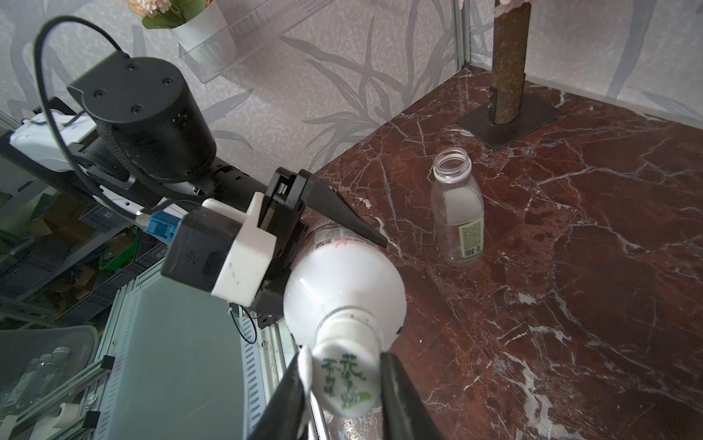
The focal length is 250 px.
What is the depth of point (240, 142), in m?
0.687
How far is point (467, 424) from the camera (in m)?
0.303
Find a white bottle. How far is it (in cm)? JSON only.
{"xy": [342, 335], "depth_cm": 8.6}
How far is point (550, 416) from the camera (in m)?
0.278
